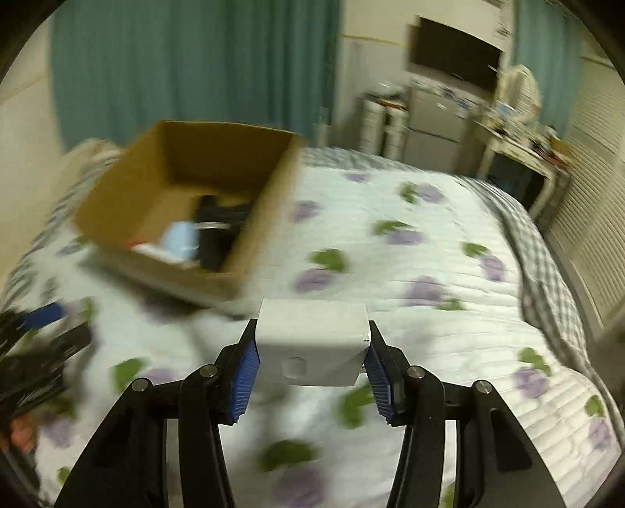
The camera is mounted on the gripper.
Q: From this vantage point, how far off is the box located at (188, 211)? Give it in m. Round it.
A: That's 0.30 m.
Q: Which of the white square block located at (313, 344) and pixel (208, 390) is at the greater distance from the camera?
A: Looks like the white square block located at (313, 344).
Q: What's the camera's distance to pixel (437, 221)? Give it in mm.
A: Around 290 mm.
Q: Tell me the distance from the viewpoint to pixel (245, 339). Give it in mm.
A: Depth: 97 mm.
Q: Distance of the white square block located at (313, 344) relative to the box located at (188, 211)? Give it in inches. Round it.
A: Straight line: 11 in.
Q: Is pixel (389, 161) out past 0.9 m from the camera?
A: no
